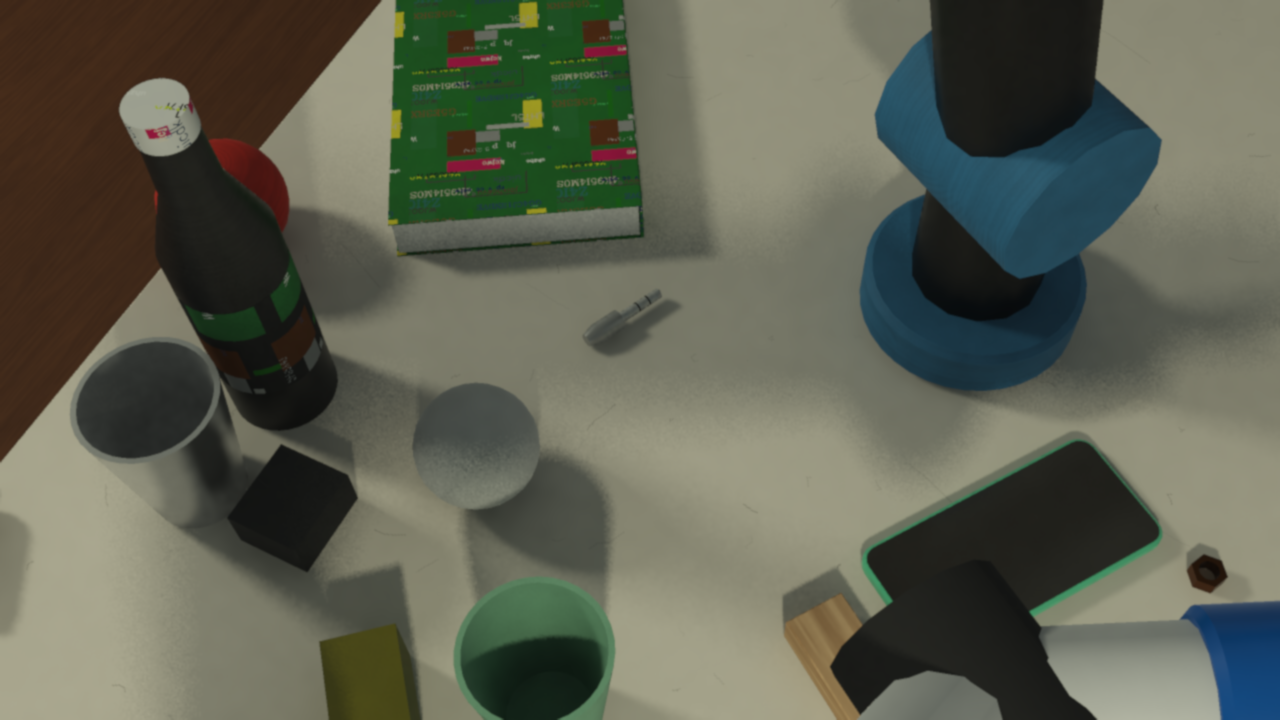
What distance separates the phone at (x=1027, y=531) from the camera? 71.8 centimetres
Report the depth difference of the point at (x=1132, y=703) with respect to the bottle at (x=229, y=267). -23.3 centimetres
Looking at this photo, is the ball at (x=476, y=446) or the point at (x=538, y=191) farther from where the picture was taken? the point at (x=538, y=191)
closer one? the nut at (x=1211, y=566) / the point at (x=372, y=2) the nut at (x=1211, y=566)
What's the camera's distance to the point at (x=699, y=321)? 80.7 centimetres
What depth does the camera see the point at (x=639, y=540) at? 73.1 centimetres
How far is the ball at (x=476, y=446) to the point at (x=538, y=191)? 19.6 centimetres
